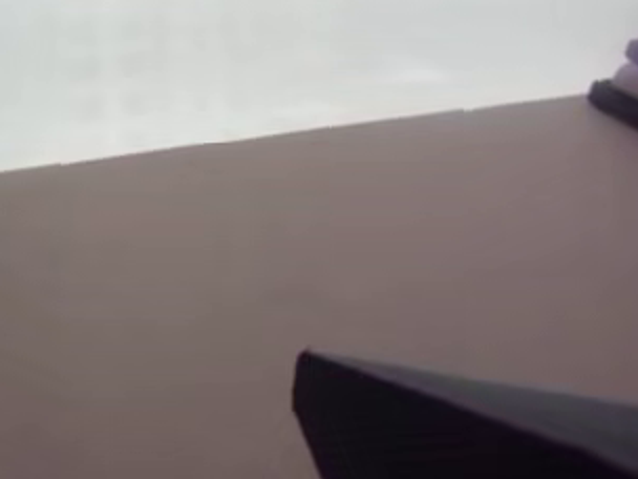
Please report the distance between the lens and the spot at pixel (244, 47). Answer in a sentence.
Its depth is about 699 millimetres.
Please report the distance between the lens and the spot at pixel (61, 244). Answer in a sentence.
Its depth is about 381 millimetres.
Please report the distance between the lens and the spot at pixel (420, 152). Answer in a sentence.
Its depth is about 539 millimetres.
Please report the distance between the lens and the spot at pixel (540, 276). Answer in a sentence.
Its depth is about 387 millimetres.
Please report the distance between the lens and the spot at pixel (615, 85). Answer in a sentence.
Its depth is about 694 millimetres.
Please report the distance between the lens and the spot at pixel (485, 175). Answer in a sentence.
Its depth is about 507 millimetres.
